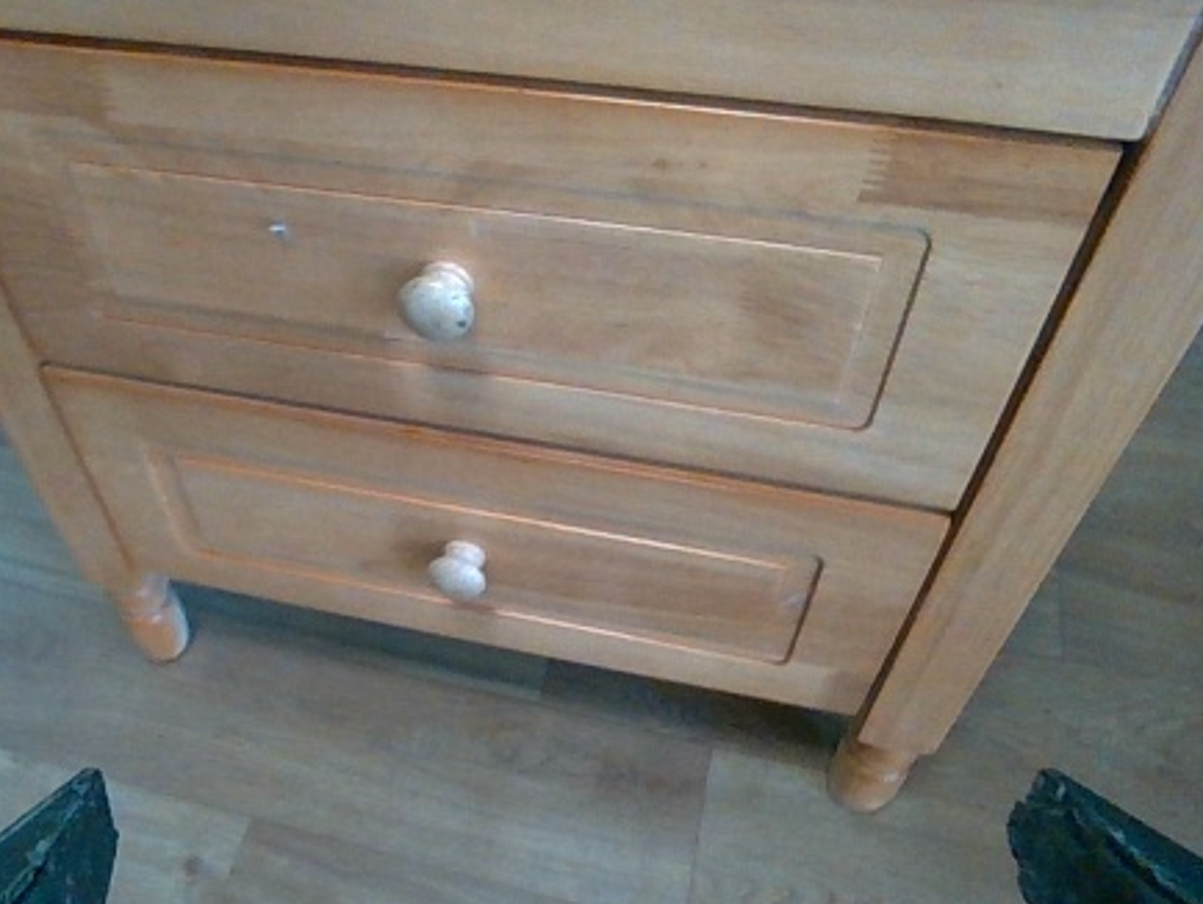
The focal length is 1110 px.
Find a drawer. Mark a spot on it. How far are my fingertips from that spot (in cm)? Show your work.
Where the fingertips would meet: at (540, 799), depth ≈ 10.0 cm
Drawer: at (633, 567), depth ≈ 46.5 cm
Forward = object depth - fingertip depth = 46.5 - 10.0 = 36.5 cm
Right of the fingertips ≈ 6.8 cm
Down from the fingertips ≈ -1.6 cm
Total distance = √(forward² + right² + down²) = √(36.5² + 6.8² + (-1.6)²) = 37.2 cm
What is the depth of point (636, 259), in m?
0.34
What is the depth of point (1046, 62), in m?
0.27
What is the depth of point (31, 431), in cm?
50.6
